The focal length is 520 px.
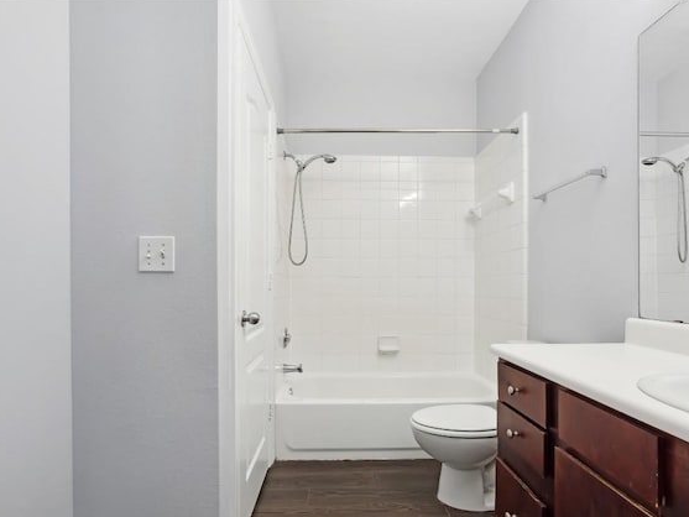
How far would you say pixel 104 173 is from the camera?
5.43 ft

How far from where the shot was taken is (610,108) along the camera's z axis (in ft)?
6.28

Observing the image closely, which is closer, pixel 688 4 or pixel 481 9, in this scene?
pixel 688 4

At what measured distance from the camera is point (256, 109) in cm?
229

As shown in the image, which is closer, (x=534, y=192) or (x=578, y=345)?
(x=578, y=345)

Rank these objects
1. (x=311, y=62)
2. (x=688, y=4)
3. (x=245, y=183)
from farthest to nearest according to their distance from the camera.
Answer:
1. (x=311, y=62)
2. (x=245, y=183)
3. (x=688, y=4)

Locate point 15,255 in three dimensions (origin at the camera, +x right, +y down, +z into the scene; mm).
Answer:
(-902, -8, 1423)

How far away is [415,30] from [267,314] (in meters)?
1.85

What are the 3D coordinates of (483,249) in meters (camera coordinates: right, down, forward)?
(0.93, -0.06, 3.51)

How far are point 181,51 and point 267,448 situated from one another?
192cm

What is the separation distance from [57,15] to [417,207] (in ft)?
8.40

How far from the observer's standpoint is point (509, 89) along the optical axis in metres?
3.04

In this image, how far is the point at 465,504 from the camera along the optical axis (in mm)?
2257

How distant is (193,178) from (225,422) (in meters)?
0.79

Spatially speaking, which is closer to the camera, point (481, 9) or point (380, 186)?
point (481, 9)

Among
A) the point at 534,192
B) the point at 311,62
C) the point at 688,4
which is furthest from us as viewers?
the point at 311,62

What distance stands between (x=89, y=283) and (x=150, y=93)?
2.09ft

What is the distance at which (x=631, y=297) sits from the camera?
1768mm

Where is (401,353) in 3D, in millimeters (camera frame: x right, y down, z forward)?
(400, 666, 3666)

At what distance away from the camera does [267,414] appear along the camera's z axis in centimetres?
266

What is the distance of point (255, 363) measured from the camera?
7.47 ft

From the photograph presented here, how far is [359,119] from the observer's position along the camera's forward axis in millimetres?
3740

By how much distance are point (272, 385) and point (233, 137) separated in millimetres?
1543
